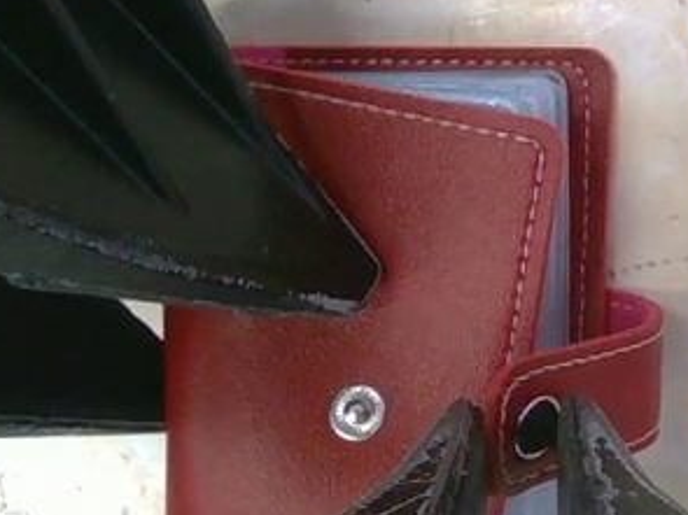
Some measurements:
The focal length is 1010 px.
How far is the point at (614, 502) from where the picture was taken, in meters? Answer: 0.098
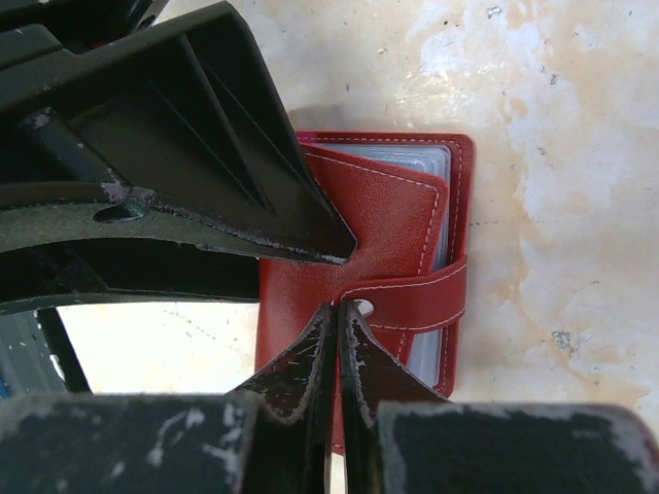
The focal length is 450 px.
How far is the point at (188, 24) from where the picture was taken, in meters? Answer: 0.103
